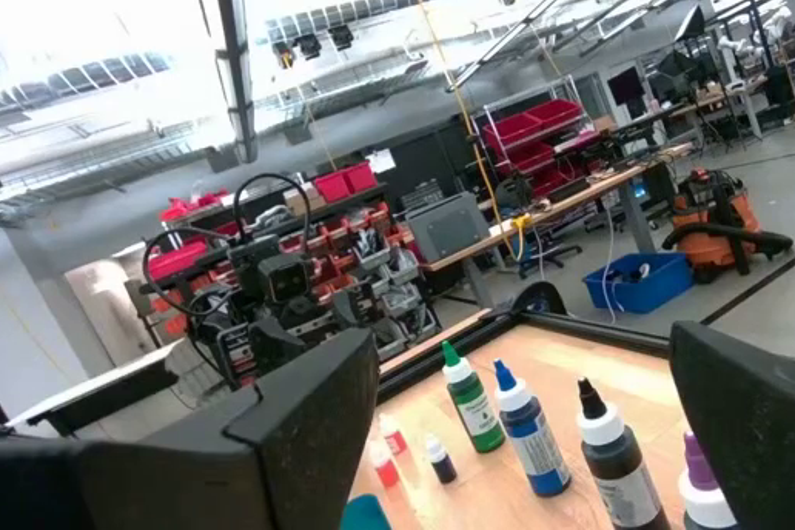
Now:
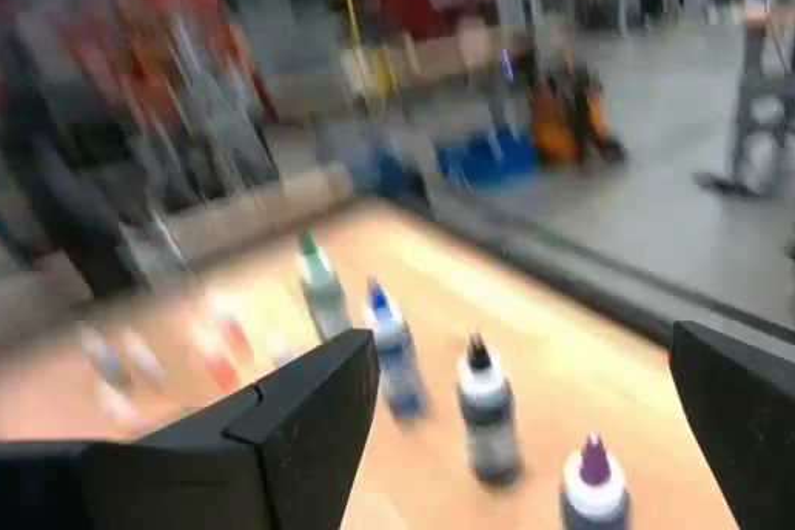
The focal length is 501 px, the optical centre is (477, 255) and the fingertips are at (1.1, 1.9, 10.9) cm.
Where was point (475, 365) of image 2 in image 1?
[589, 413]
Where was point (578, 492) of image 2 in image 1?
[692, 498]
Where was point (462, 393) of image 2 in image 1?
[585, 449]
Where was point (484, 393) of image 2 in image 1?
[601, 441]
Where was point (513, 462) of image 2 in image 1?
[654, 520]
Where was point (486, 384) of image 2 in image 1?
[601, 430]
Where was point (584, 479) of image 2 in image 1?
[694, 483]
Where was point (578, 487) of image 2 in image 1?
[691, 494]
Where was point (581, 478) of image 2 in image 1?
[691, 483]
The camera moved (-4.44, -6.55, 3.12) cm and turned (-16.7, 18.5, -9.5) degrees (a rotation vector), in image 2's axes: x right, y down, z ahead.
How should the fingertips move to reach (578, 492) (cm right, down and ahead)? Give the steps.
Match in image 1: (692, 498)
Lens distortion: small
Without the rotation = (692, 498) rotated by (16.7, -18.5, 9.5) degrees = (483, 340)
Parallax in y = 340 - 492 = -152 px
Pixels from centre = 340 - 255 = 85 px
Depth = (focal length × move down - pixels from centre × move ahead) / parallax = (501 × (-6.55) - 85 × 3.12) / (-152) = (-3281.55 - 265.2) / (-152) = -3546.75 / (-152) = 23.3 cm
Right of the camera = (x - centre x) × depth / focal length = (578 - 477) × 23.3 / 501 = 4.7 cm
Down from the camera = (y - centre y) × depth / focal length = (492 - 255) × 23.3 / 501 = 11.0 cm
Offset = (right, down, depth) - fingertips = (4.7, 11.0, 23.3) - (1.1, 1.9, 10.9) = (3.6, 9.1, 12.4) cm
Would closing now pinch that exact spot? no
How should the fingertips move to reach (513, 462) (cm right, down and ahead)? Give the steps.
Match in image 1: (654, 520)
Lens distortion: small
Without the rotation = (654, 520) rotated by (16.7, -18.5, 9.5) degrees = (448, 355)
Parallax in y = 355 - 462 = -107 px
Pixels from centre = 355 - 255 = 100 px
Depth = (focal length × move down - pixels from centre × move ahead) / parallax = (501 × (-6.55) - 100 × 3.12) / (-107) = (-3281.55 - 312) / (-107) = -3593.55 / (-107) = 33.6 cm
Right of the camera = (x - centre x) × depth / focal length = (513 - 477) × 33.6 / 501 = 2.4 cm
Down from the camera = (y - centre y) × depth / focal length = (462 - 255) × 33.6 / 501 = 13.9 cm
Offset = (right, down, depth) - fingertips = (2.4, 13.9, 33.6) - (1.1, 1.9, 10.9) = (1.3, 12.0, 22.7) cm
Would closing now pinch that exact spot? no
